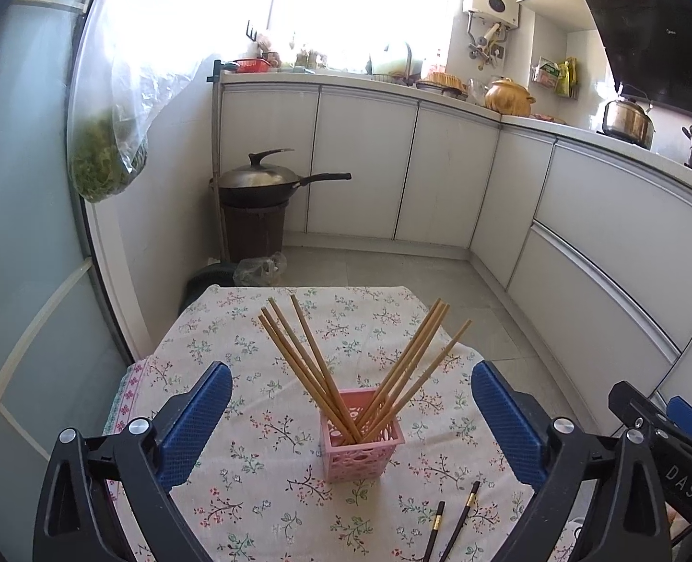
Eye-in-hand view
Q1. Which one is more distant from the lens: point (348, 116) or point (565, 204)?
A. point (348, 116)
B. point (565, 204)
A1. A. point (348, 116)

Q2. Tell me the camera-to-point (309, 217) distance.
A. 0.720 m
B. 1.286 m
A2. B. 1.286 m

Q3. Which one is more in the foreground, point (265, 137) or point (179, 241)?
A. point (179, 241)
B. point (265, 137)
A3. A. point (179, 241)

